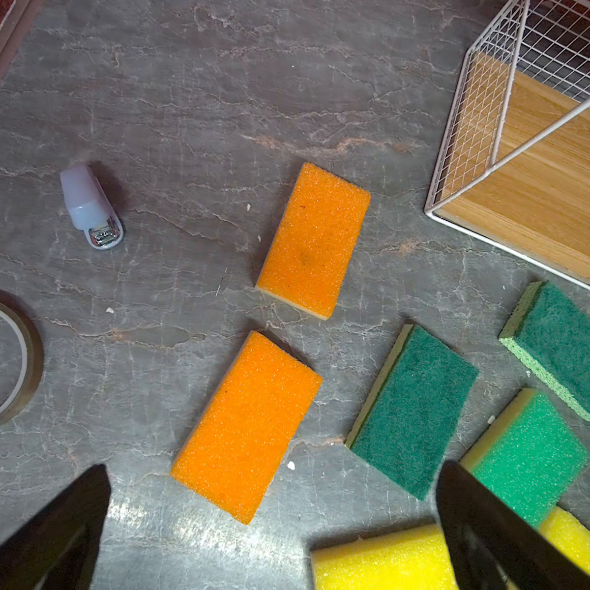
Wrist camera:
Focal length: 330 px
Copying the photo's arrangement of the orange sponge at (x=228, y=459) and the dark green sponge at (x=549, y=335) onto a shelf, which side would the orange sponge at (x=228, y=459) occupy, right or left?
left
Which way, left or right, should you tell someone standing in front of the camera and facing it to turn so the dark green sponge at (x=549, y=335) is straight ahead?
left
